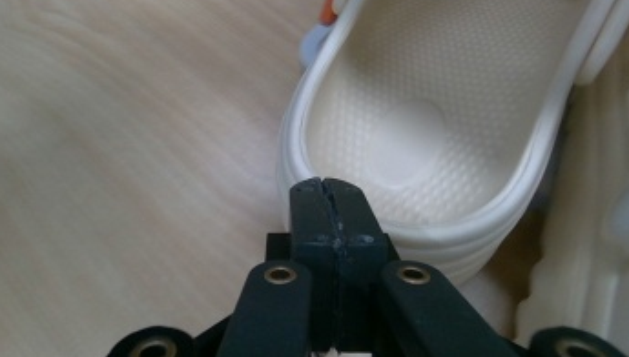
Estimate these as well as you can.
Query: Which one is closer to the lens, the surface at (354, 248) or the surface at (254, 10), in this image?
Result: The surface at (354, 248).
Query: From this vantage point, how far off is the surface at (30, 79) in centimeters? Roughly is fine.
Result: 23 centimetres.
Query: farther from camera: the surface at (195, 303) than the surface at (22, 106)?
Result: No.
Query: How far into the scene is the surface at (95, 290), counting from the camera in centimeters? Roughly is fine.
Result: 16 centimetres.
Query: I want to know how far the surface at (281, 226) is from the camera. In centimeters, please. Roughly is fine.
Result: 17 centimetres.
